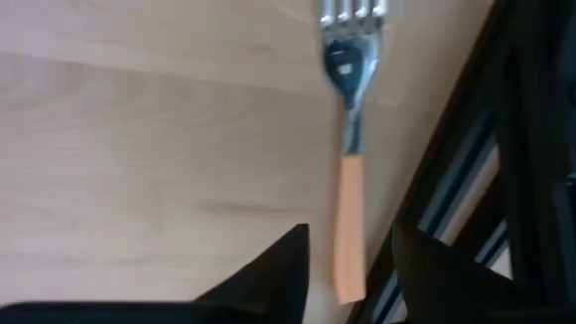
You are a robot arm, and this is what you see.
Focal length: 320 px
TCP aim correction toward the fork (meters): right by 0.002 / up by 0.071
depth reading for the fork (meters): 0.120
